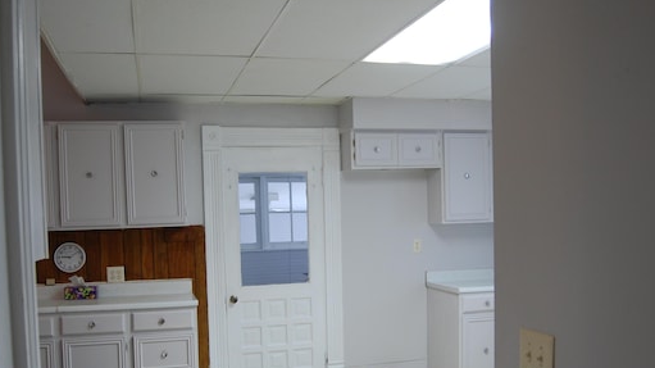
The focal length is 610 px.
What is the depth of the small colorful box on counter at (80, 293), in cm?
456.6
